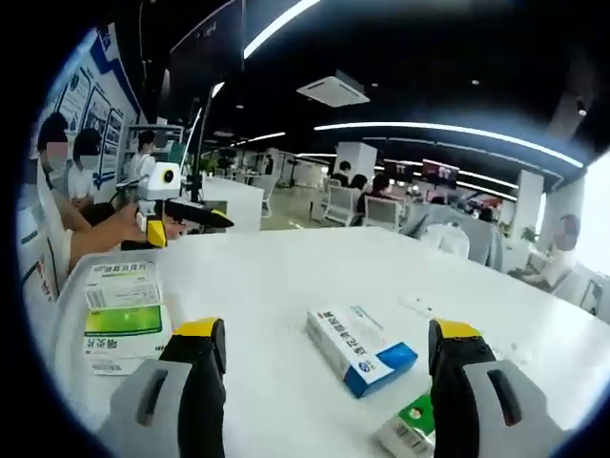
Query: The point at <209, 344> closer than 0.03 metres to the lens? Answer yes or no.
Result: no
Query: Please give distance of the point at <364, 209> from the point at <338, 125>. (Unit: m)
Result: 2.73
Query: The point at <404, 232> is how far from the camera in m?
Result: 1.12
Query: Not the pixel distance, the real one: how far is the point at <404, 232> from the point at <209, 344> in m?
Result: 1.17
Query: How far is it from the point at <465, 169> over to the point at <356, 221> in m?
Result: 3.65
Query: Distance of the point at <356, 221> from the lens in m?
Result: 2.79
